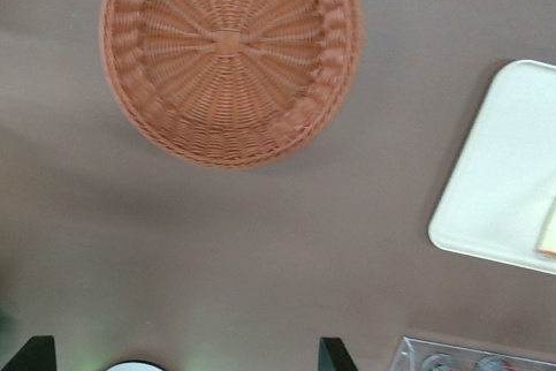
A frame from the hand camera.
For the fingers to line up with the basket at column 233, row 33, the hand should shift 2.5 cm right.
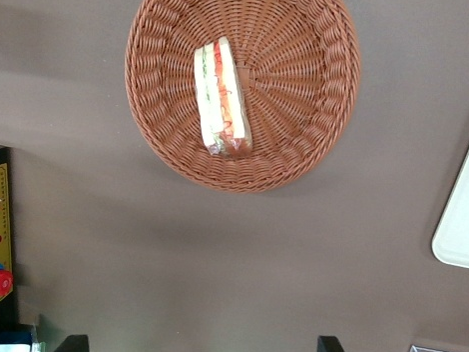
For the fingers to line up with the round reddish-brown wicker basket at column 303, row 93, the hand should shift 10.7 cm right.
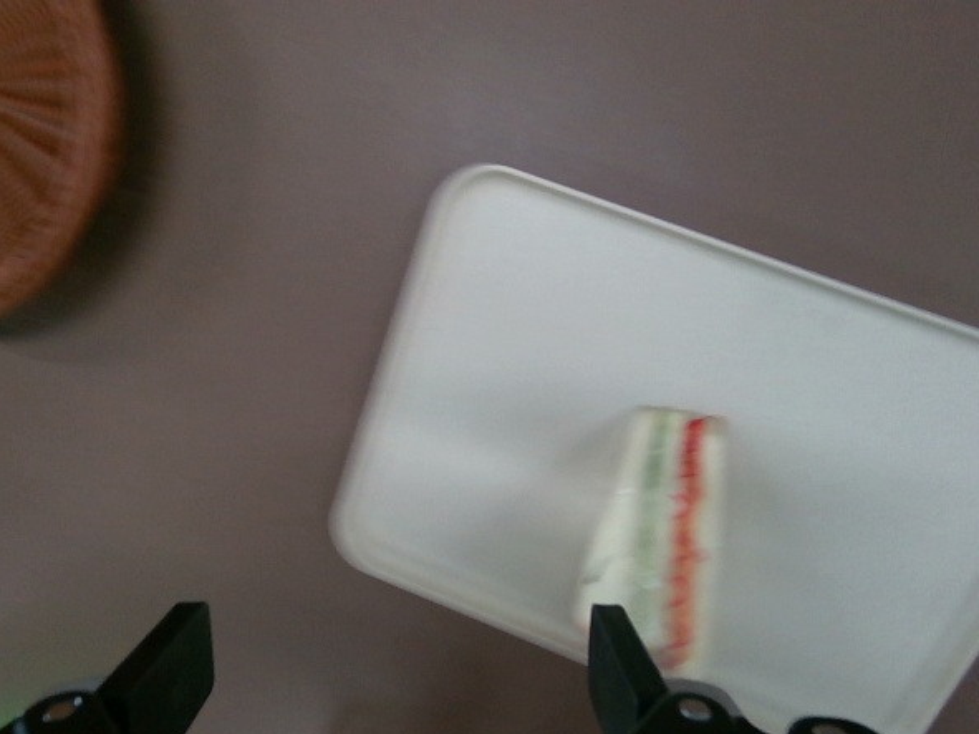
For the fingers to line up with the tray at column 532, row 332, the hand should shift 6.0 cm right.
